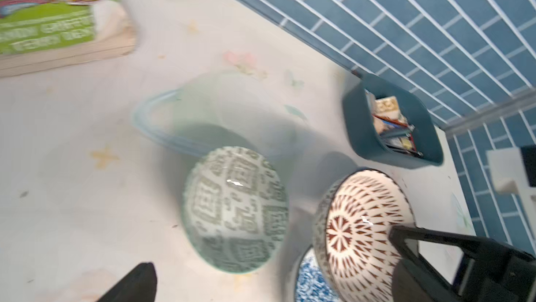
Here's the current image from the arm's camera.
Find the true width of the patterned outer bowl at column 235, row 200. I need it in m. approximately 0.108 m
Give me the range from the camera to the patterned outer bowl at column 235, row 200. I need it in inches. approximately 10.7 in
